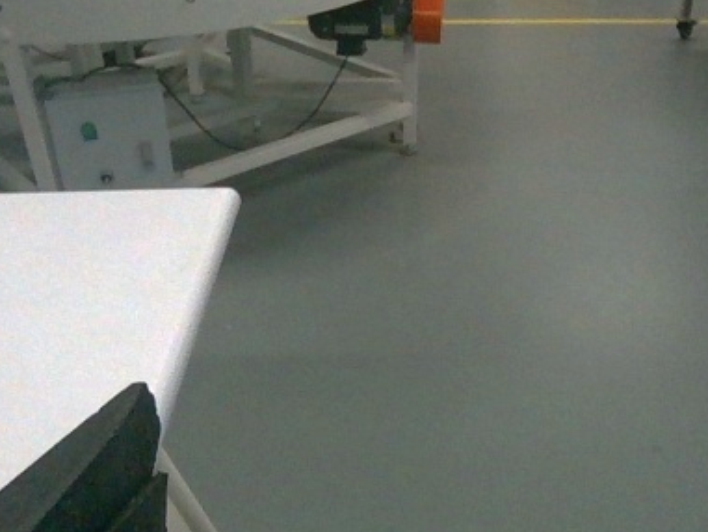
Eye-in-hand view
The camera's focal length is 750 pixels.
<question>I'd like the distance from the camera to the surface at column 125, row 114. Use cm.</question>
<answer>173.1cm.</answer>
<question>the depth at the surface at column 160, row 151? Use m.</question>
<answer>1.805m from the camera.</answer>
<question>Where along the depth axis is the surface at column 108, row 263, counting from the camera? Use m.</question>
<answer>Maybe 0.598m.</answer>
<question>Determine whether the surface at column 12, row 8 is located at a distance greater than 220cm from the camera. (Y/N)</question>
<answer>N</answer>
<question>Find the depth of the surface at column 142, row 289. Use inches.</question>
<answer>22.3in from the camera.</answer>
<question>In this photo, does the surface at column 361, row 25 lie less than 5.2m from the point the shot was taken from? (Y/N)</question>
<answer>Y</answer>
